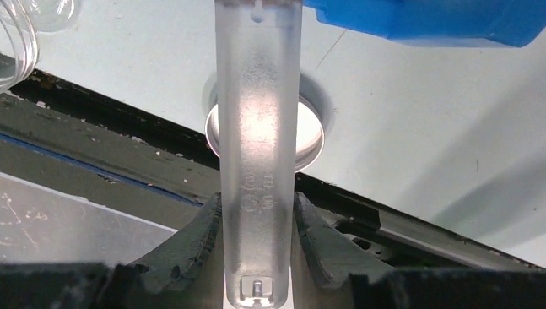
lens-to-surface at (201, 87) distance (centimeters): 25
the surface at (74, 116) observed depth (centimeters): 28
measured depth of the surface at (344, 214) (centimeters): 34
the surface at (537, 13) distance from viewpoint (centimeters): 8
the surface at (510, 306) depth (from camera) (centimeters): 3
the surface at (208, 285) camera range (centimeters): 8
